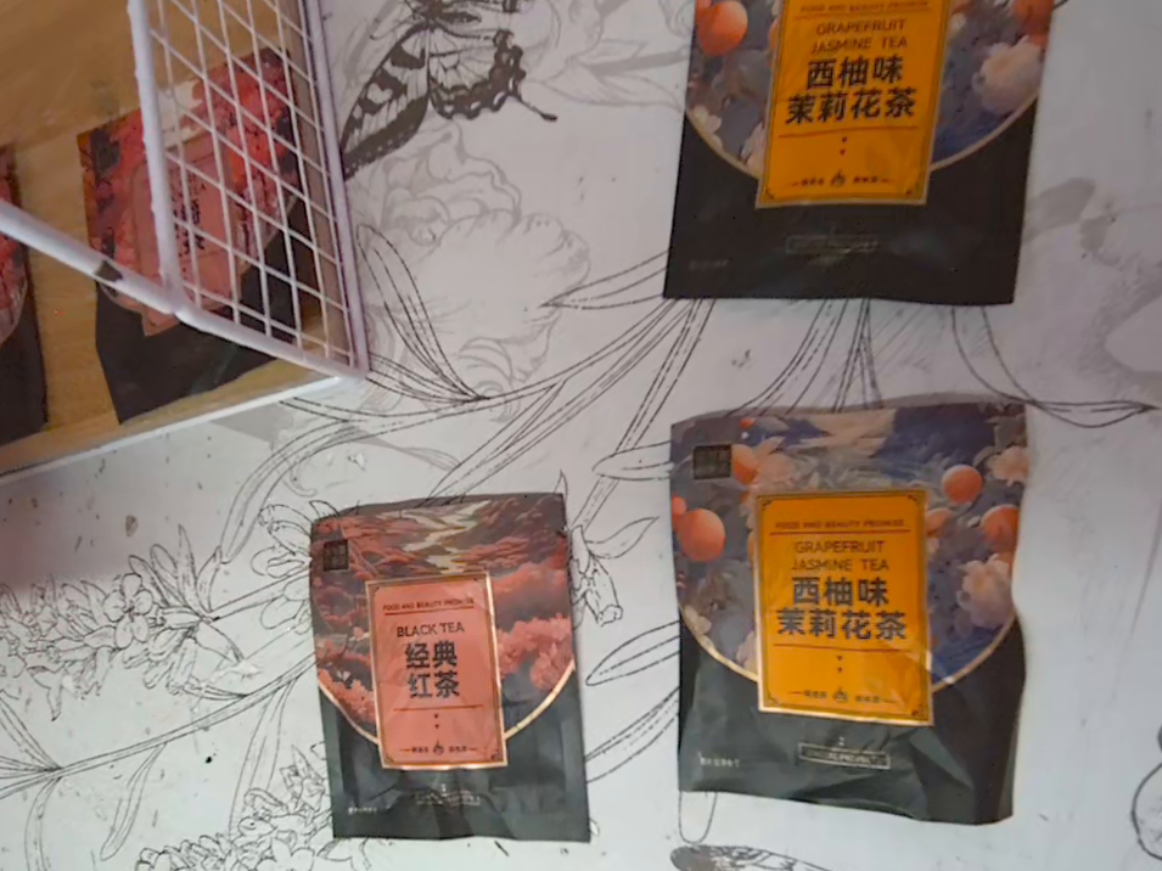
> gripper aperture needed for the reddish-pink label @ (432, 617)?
3.6 cm
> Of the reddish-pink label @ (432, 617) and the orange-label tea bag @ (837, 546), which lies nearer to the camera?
The orange-label tea bag
